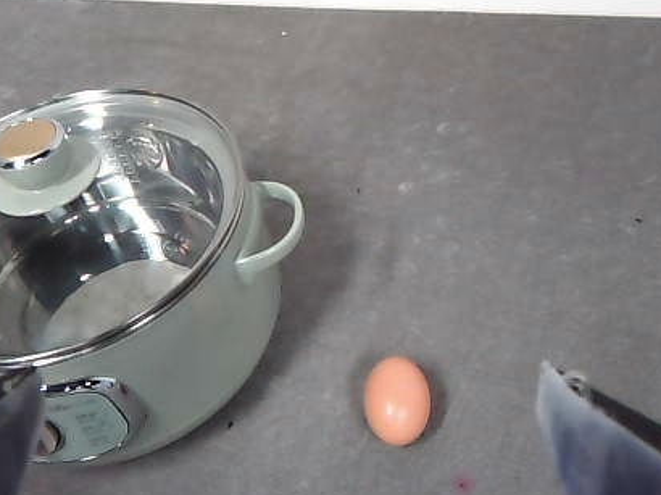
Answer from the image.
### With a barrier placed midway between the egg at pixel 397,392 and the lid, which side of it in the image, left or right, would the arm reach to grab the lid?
left

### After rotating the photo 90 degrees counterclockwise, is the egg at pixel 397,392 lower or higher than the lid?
higher

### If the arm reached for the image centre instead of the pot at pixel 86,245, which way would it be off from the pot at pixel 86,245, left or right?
right

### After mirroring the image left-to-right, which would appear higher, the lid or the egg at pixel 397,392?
the lid

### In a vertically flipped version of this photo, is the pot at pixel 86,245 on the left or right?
left

